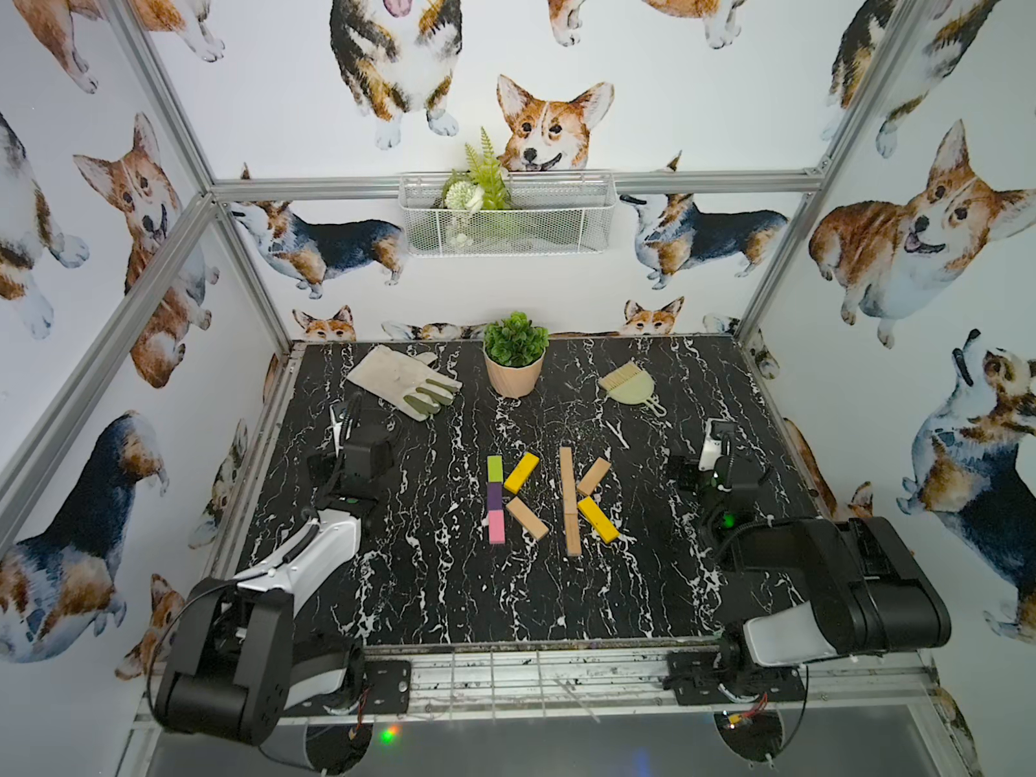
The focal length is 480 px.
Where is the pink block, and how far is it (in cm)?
(496, 529), 89.3 cm
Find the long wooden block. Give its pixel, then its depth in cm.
(518, 509), 93.4 cm
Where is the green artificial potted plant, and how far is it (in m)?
(516, 340), 1.028 m
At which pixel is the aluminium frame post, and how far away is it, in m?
(166, 103), 0.805 m
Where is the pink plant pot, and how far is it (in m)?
(516, 383), 1.063 m
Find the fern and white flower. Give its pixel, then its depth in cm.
(480, 185), 83.4 cm
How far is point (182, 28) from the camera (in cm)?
75.4
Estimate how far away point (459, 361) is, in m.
1.204
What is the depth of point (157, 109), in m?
0.807
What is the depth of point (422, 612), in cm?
82.6
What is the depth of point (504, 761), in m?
0.697
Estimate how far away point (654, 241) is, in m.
1.075
